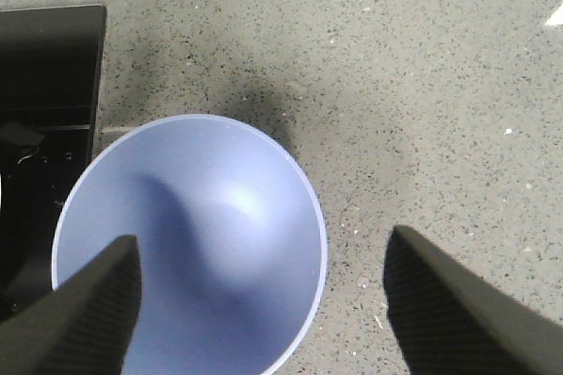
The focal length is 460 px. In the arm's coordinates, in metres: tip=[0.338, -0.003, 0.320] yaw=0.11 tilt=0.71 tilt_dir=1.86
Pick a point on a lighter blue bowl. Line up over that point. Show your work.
Lighter blue bowl: at (220, 207)
Spot straight below the gripper: (307, 282)
Error right in the picture: about -0.061 m
Error up in the picture: about 0.053 m
Picture right, in the arm's axes = (cos(yaw), sin(yaw)) = (cos(0.11), sin(0.11)) = (0.994, 0.110)
Picture up, in the arm's axes = (-sin(yaw), cos(yaw)) = (-0.110, 0.994)
Move = error right * picture right + error up * picture up = -0.061 * (0.994, 0.110) + 0.053 * (-0.110, 0.994) = (-0.066, 0.046) m
New position = tip + move = (0.338, -0.003) + (-0.066, 0.046) = (0.272, 0.043) m
Distance to move = sqrt((-0.066)^2 + 0.046^2) = 0.080 m
Lined up before the move (within 0.02 m)? 0.080 >= 0.02, so no
